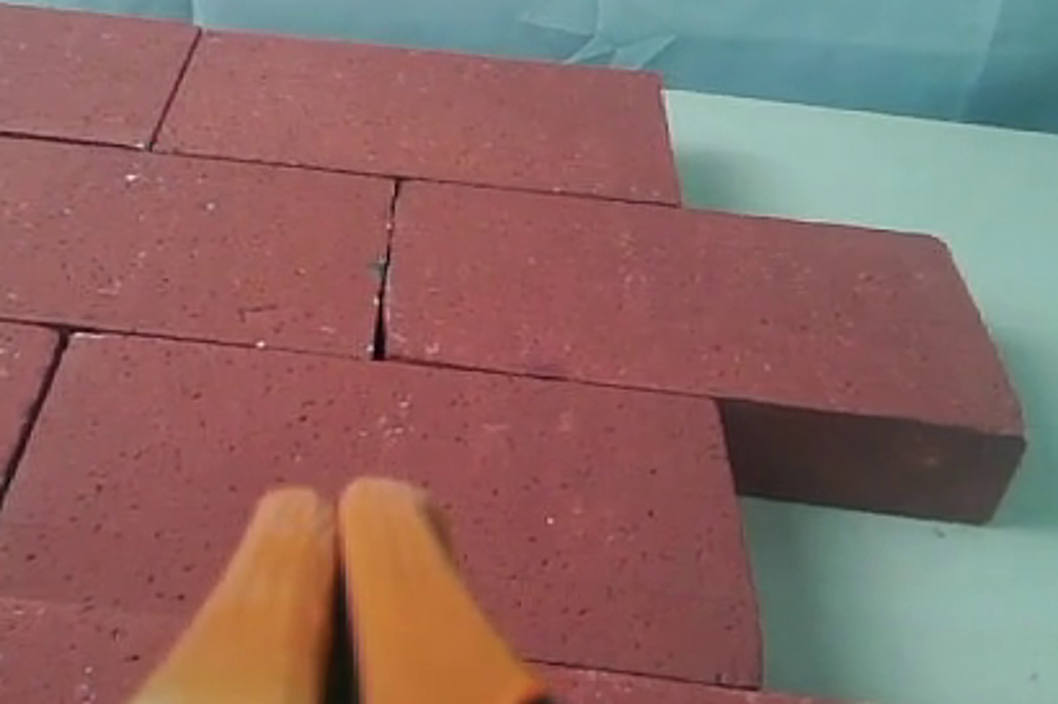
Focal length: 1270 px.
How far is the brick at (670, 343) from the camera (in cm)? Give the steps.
Physical span ~ 23.2 cm
Edge pixels: (388, 309), (1011, 386)
Span in the image = sqrt((1011 - 388)**2 + (386 - 309)**2) = 628 px
Distance from the camera = focal length * physical span / span in the image = 1270 * 23.2 / 628 = 46.9 cm
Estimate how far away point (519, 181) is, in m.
0.56
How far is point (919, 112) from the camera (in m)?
0.75
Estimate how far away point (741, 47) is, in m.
0.75
